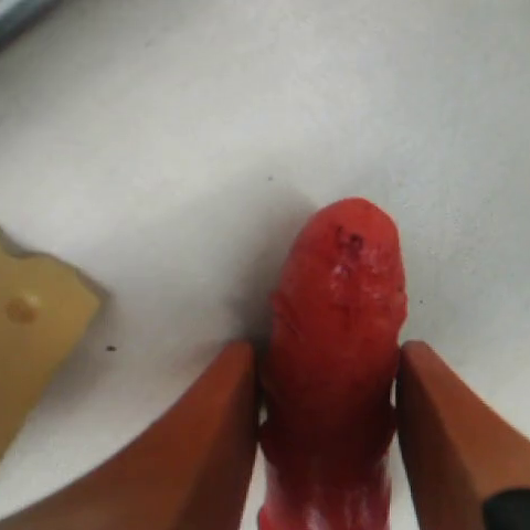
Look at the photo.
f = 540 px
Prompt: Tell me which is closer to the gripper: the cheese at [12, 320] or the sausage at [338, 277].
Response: sausage

